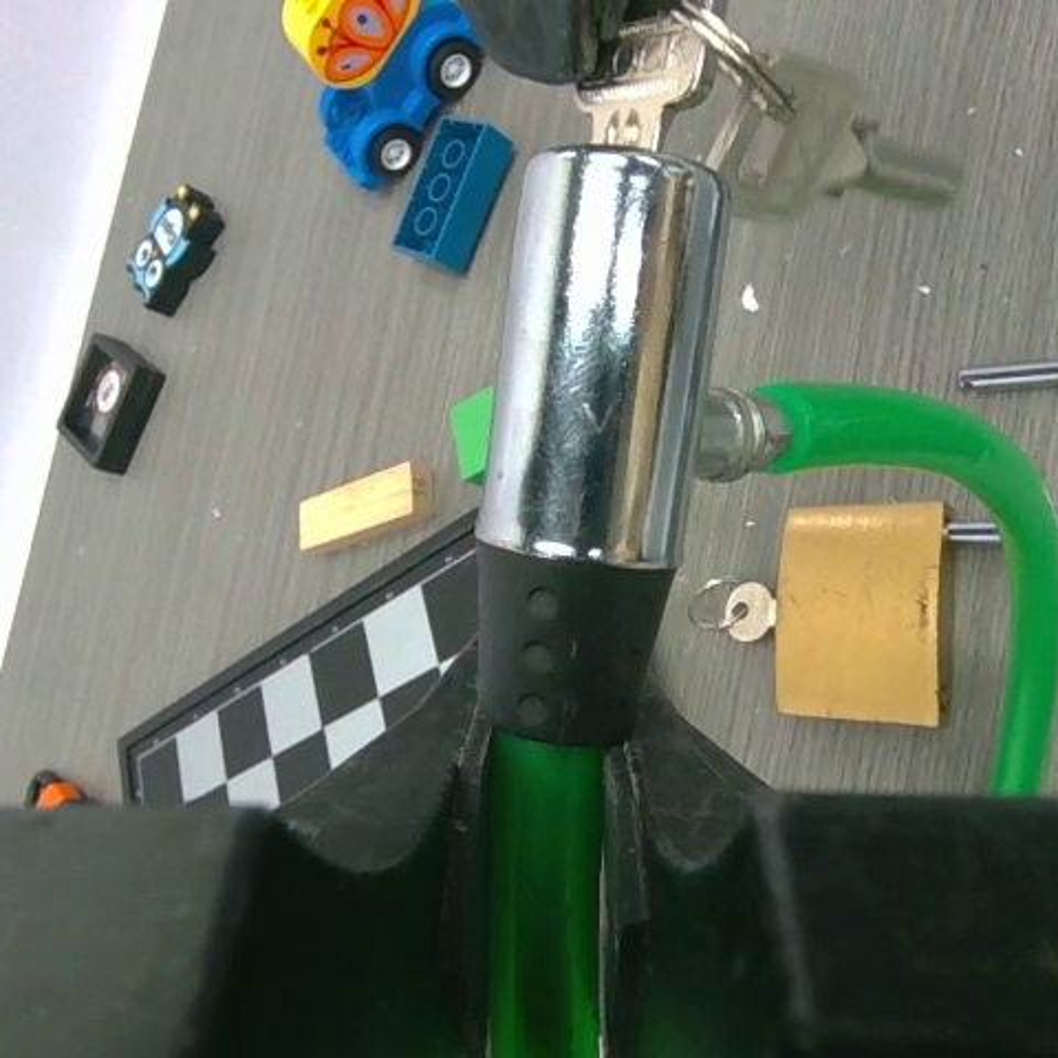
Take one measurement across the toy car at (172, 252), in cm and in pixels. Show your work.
Physical size ≈ 7.4 cm
Endpoints: (144, 303), (206, 196)
Size in pixels = √((206 - 144)² + (303 - 196)²) = 124 px
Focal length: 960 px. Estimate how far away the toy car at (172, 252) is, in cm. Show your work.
Depth = focal length · physical size / size in pixels = 960 · 7.4 / 124 = 57.3 cm
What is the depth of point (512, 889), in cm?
9.8
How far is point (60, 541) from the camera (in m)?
0.622
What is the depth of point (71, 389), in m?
0.627
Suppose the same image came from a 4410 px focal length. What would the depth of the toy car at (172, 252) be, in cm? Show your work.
Depth = focal length · physical size / size in pixels = 4410 · 7.4 / 124 = 263.2 cm
